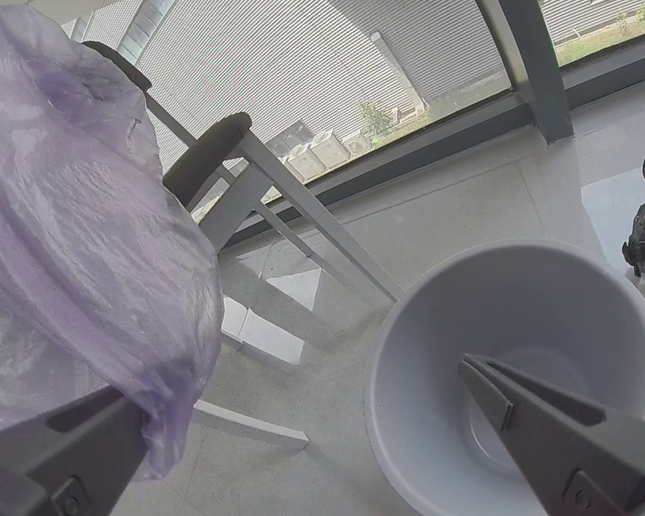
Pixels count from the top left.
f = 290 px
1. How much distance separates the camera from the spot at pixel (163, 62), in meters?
about 0.655 m
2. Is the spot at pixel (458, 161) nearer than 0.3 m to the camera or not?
no
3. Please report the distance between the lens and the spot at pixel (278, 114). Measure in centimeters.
about 74.5 cm
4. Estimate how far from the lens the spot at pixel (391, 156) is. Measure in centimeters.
about 72.7 cm
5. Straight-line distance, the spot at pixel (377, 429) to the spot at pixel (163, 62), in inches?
about 38.0 in
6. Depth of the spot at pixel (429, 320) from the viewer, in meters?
about 0.291 m
